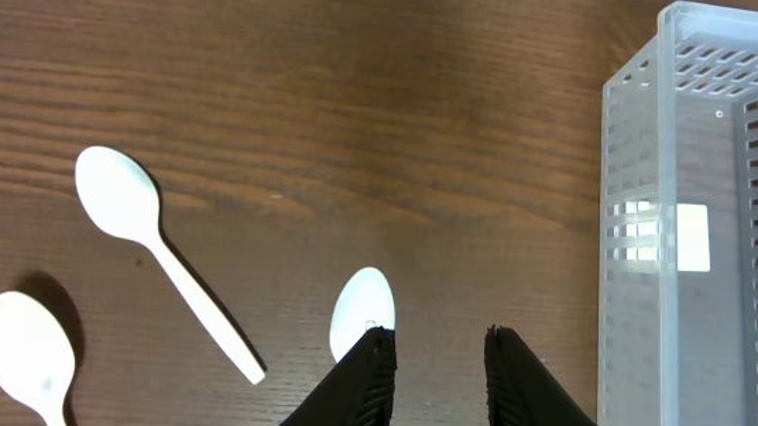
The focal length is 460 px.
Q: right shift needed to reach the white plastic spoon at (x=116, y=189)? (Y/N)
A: N.
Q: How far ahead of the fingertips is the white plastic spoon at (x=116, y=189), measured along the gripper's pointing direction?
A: 16.6 centimeters.
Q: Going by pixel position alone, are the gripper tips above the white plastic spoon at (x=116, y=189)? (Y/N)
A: N.
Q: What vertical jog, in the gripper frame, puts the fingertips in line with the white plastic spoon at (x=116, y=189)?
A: 4.4 centimeters down.
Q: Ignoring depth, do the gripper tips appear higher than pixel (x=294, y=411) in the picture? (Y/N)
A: Y.
